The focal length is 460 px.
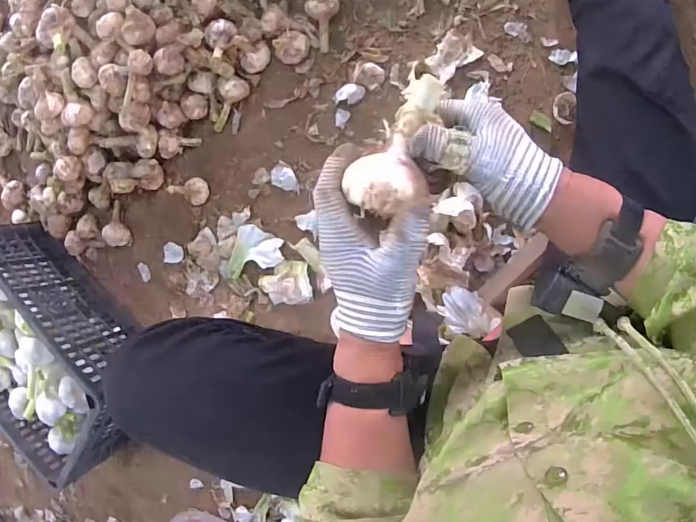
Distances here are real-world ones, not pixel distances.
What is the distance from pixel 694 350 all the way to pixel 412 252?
22.6cm

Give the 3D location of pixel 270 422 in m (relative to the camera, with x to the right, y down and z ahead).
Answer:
(-0.068, 0.146, 0.389)

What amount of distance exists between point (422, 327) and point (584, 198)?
282 mm

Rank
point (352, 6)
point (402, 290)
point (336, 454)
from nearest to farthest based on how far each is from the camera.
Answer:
1. point (402, 290)
2. point (336, 454)
3. point (352, 6)

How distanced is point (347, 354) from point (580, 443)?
0.656 feet

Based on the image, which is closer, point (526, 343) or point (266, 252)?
point (526, 343)

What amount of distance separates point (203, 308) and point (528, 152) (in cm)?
61.8

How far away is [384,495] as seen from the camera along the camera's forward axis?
331 millimetres

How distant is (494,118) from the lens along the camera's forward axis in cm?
30.6

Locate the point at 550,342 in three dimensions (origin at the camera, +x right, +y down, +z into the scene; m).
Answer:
(0.170, 0.073, 0.357)

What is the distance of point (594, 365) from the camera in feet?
0.92

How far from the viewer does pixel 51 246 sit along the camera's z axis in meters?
0.79

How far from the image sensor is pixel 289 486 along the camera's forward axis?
0.40 m

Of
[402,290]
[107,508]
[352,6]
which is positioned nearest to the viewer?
[402,290]

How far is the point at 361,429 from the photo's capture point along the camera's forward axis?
34.6 cm

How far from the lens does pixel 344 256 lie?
0.33m

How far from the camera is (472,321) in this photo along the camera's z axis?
63.2 centimetres

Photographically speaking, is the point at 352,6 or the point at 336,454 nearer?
the point at 336,454

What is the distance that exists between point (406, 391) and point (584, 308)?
0.506ft

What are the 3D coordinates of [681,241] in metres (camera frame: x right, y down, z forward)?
(0.236, -0.005, 0.262)

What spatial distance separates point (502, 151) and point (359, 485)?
0.27 m

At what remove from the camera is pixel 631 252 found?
0.902ft
